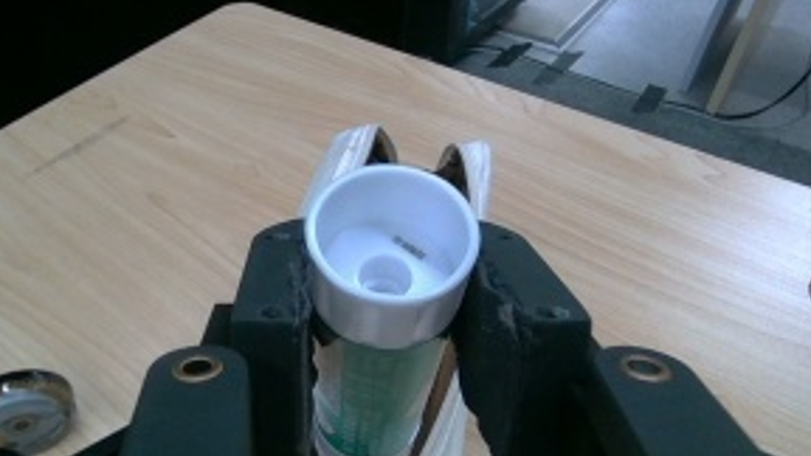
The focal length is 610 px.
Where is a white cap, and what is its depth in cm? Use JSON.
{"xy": [390, 218], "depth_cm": 10.3}
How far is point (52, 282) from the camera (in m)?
0.365
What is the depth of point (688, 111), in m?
1.461
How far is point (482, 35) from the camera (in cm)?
170.7
